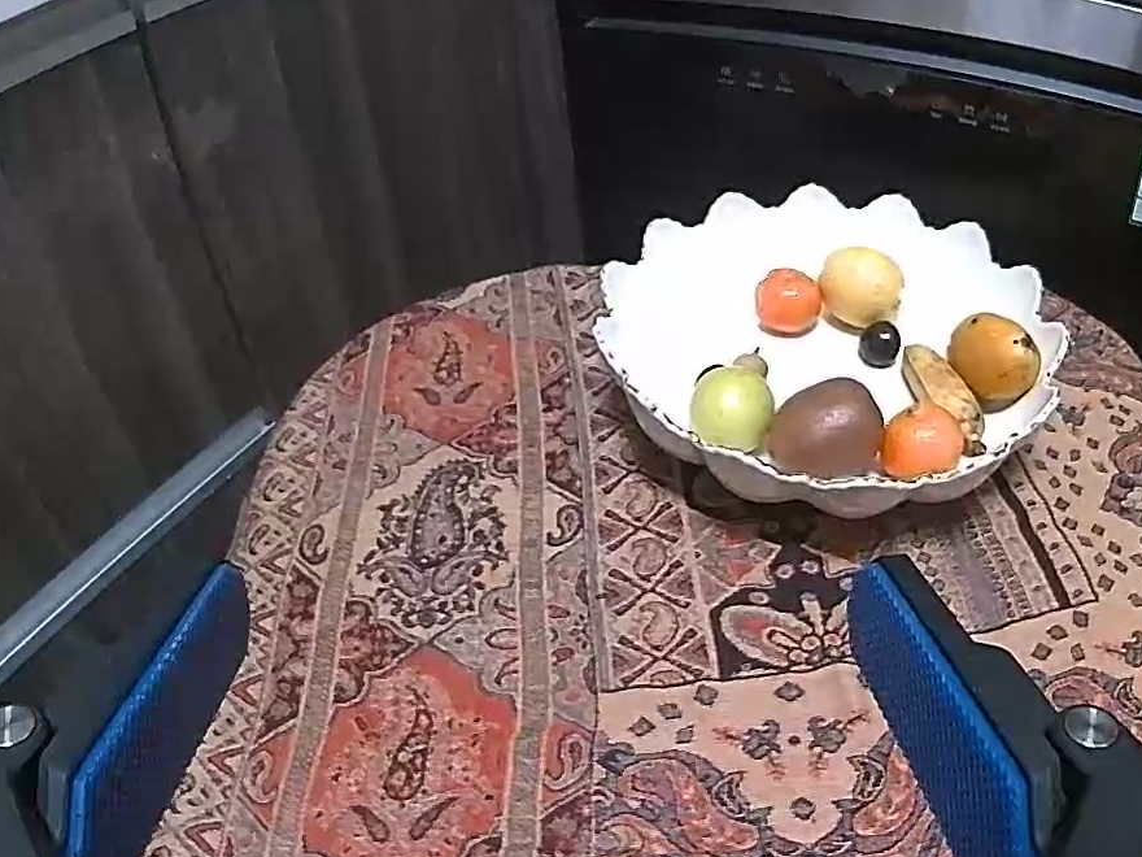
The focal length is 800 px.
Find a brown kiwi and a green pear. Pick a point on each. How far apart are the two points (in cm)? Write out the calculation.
Brown kiwi: at (828, 426), depth ≈ 39.6 cm
Green pear: at (732, 405), depth ≈ 42.4 cm
Offset in the image plane ≈ 4.7 cm
Depth offset = 42.4 - 39.6 = 2.8 cm
Distance = √(offset in the image plane² + depth offset²) = √(4.7² + 2.8²) = 5.5 cm
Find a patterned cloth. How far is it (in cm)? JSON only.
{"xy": [505, 705], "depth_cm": 34.0}
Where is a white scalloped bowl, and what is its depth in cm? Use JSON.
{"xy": [661, 290], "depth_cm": 52.4}
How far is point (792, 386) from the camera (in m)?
0.492
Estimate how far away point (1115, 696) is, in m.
0.281
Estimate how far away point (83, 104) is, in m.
0.422
